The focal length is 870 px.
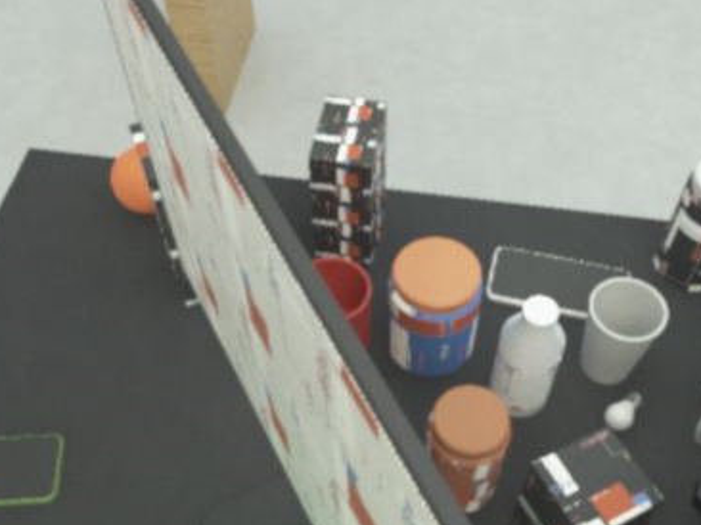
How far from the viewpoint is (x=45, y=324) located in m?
0.920

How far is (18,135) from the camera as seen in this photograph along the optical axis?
2.279 metres

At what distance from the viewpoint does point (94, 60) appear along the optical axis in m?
2.453

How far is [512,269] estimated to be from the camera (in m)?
0.942

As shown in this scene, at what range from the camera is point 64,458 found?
82.3 cm

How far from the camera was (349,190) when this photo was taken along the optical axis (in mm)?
862

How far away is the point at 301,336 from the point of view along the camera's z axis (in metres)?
0.389

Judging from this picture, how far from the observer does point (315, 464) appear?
0.505 meters

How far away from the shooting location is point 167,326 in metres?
0.915
